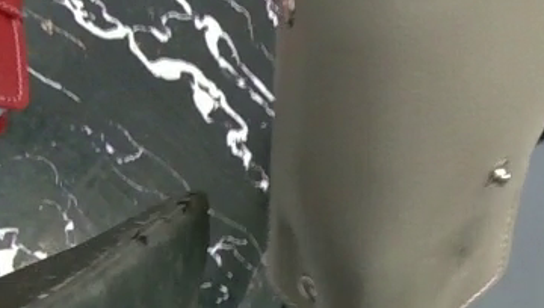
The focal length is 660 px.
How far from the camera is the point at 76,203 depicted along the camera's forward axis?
1.053 feet

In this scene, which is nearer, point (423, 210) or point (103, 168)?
point (423, 210)

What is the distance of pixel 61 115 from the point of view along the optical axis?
330mm

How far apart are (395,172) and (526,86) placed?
28 mm

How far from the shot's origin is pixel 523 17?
0.329 feet

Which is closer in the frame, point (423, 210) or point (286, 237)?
point (423, 210)

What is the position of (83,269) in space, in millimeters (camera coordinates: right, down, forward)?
(-27, 17, 105)

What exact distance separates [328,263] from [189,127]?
250mm

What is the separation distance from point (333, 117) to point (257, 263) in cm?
27.2

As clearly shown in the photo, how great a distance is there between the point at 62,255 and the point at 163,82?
27.0 cm

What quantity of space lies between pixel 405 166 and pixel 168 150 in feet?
0.849

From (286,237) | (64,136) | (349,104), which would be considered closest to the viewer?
(349,104)

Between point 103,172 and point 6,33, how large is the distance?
79 millimetres

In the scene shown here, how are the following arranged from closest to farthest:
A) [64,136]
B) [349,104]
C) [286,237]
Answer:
[349,104] → [286,237] → [64,136]

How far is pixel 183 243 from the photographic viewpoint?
0.141m

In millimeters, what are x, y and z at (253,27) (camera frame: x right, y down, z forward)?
(-10, -83, 439)

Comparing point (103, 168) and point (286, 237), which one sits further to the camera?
point (103, 168)

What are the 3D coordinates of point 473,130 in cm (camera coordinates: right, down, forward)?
(3.6, -0.4, 11.3)

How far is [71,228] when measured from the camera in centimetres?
31.6

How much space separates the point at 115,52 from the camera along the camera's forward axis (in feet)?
1.187

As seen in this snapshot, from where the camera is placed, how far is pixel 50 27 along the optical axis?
0.342 m

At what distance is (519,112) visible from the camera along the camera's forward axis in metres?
0.113

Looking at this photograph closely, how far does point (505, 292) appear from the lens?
543mm
